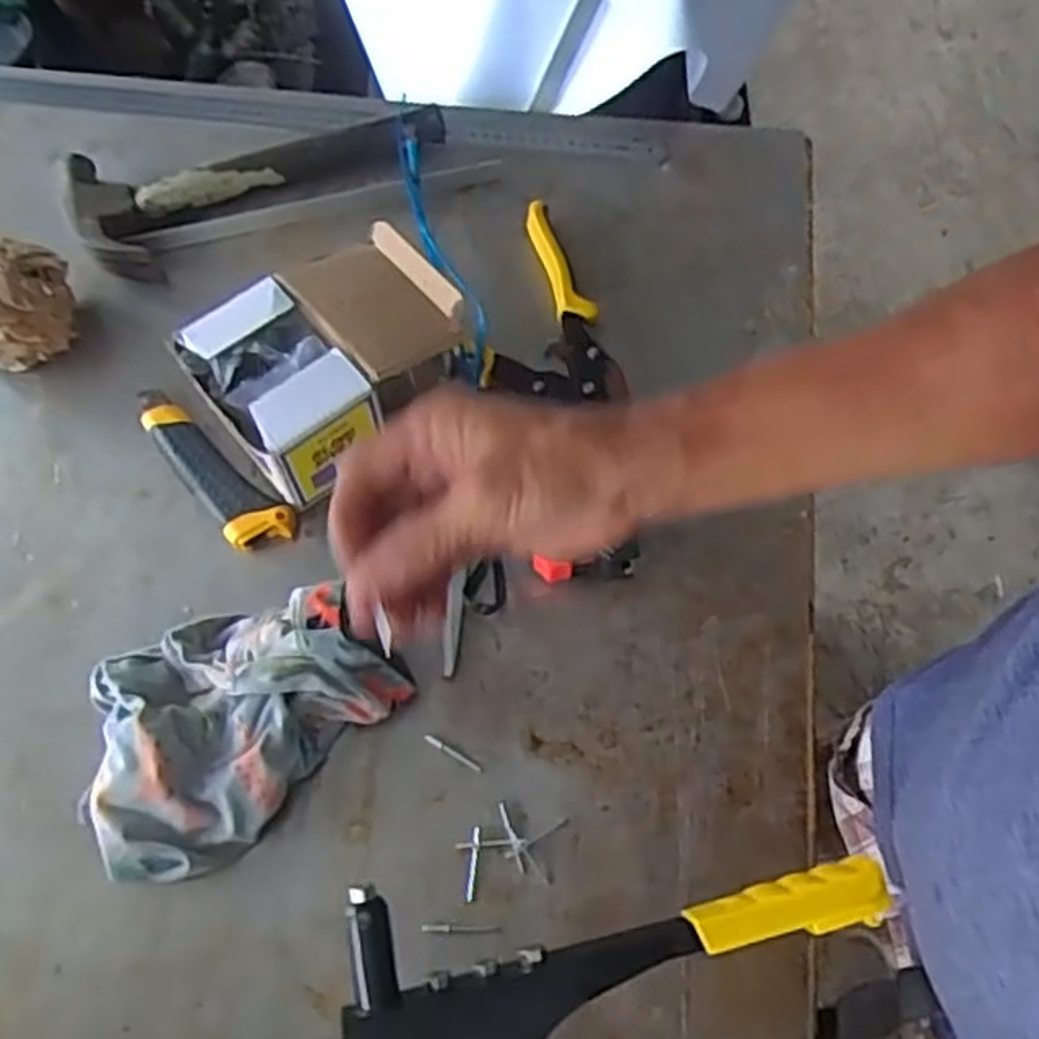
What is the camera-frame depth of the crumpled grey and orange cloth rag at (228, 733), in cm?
53.7
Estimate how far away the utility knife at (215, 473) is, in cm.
62.0
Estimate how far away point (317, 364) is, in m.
0.571
